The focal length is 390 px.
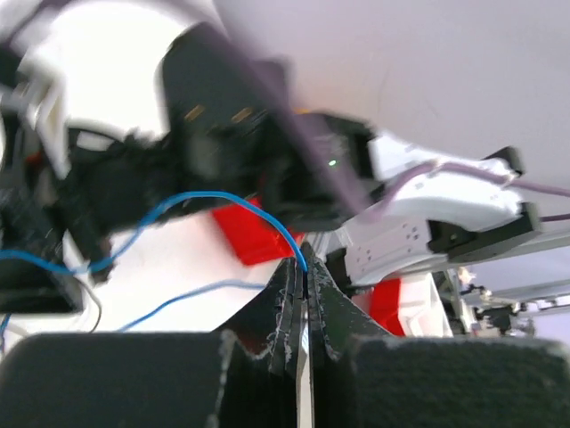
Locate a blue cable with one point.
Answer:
(224, 195)

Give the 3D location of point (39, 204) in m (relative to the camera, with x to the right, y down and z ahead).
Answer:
(-0.129, -0.005, 0.210)

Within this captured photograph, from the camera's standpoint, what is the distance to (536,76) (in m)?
0.686

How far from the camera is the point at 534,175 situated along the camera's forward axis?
0.782m

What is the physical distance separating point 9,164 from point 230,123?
0.379 ft

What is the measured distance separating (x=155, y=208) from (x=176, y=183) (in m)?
0.021

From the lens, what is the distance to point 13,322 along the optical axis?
321mm

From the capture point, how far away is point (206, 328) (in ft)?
1.642

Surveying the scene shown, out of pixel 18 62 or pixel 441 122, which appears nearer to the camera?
pixel 18 62

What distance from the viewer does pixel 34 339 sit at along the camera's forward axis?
0.035 metres

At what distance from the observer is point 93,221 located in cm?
23.3

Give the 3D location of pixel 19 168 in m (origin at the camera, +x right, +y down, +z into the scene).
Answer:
(-0.136, -0.023, 0.206)

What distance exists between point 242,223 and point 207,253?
6.4cm

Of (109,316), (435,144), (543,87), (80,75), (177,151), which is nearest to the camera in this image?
(177,151)

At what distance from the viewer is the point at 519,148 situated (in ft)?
2.500

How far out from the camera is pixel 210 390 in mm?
31

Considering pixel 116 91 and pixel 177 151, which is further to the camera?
pixel 116 91

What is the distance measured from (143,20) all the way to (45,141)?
426 mm
